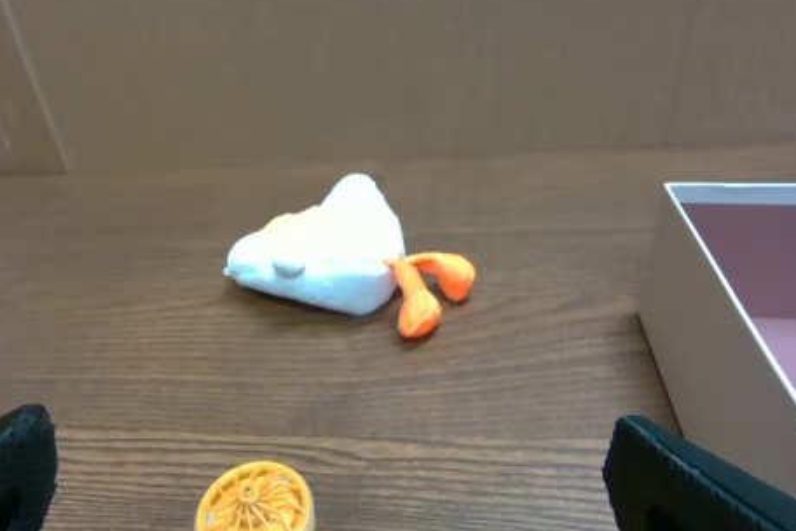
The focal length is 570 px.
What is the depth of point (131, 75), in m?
0.603
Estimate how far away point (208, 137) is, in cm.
62.9
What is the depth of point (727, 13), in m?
0.505
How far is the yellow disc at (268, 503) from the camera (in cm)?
25.0
